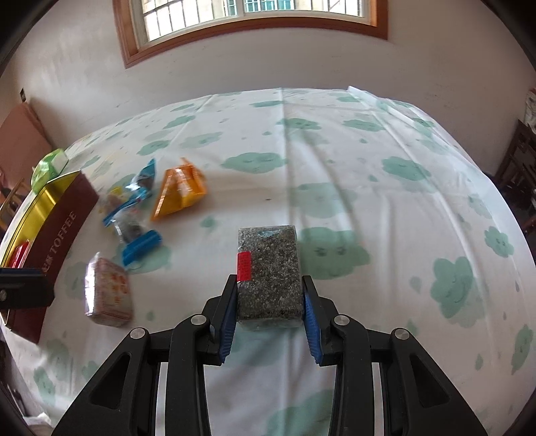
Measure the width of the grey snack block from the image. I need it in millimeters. 34 mm
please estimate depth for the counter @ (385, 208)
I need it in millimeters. 167 mm
